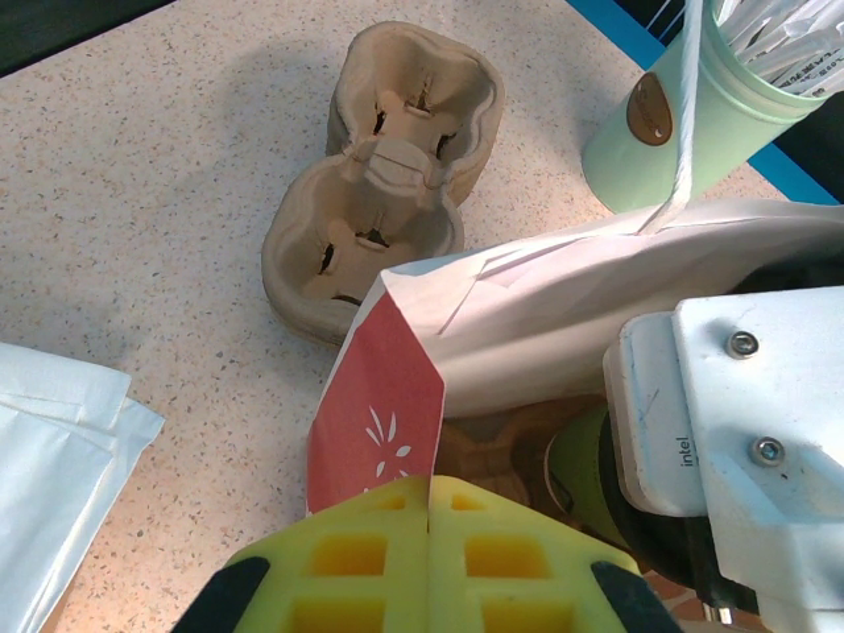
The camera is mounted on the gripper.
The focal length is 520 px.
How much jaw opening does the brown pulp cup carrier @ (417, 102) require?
8.8 cm
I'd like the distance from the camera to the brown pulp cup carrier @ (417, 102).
36.2 cm
